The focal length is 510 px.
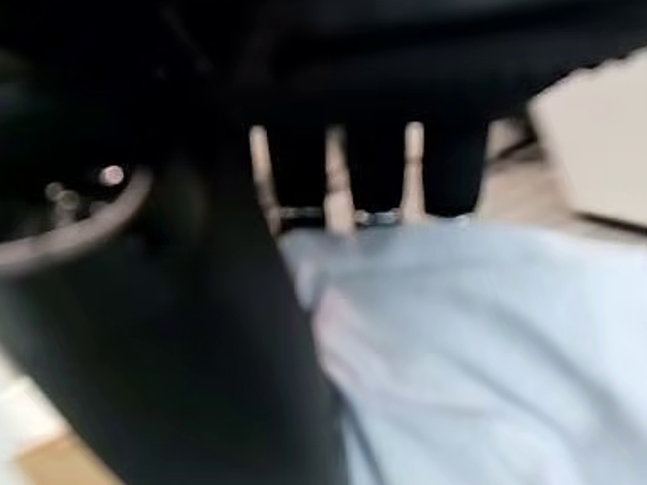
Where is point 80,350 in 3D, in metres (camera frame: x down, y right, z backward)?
(0.014, -0.032, -0.071)

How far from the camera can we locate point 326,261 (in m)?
0.124

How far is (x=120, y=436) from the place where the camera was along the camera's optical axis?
0.080 metres

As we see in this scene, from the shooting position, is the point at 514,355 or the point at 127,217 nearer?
the point at 127,217

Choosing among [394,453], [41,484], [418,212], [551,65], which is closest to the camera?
[551,65]

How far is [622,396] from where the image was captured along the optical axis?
0.102m

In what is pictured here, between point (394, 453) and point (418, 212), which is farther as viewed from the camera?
point (418, 212)

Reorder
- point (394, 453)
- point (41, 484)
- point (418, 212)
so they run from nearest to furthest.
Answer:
1. point (394, 453)
2. point (418, 212)
3. point (41, 484)

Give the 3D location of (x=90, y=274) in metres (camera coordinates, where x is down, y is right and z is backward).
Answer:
(0.004, -0.028, -0.065)

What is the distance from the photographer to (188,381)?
7.4 centimetres

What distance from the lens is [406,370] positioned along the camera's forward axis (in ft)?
0.345

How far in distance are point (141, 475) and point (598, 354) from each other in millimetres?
91

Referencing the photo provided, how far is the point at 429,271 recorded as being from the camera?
116 mm

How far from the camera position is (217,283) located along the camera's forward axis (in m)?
0.069

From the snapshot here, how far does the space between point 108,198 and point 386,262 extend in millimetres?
70

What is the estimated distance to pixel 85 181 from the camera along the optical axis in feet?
0.216

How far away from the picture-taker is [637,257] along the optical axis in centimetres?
11.4

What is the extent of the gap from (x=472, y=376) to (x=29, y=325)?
3.12 inches

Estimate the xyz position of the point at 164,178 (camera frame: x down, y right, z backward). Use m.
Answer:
(-0.008, -0.019, -0.063)

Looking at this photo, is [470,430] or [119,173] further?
[470,430]

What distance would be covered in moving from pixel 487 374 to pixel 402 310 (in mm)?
23

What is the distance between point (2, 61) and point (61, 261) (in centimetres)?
2.3

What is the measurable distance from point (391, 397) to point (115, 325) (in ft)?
0.187
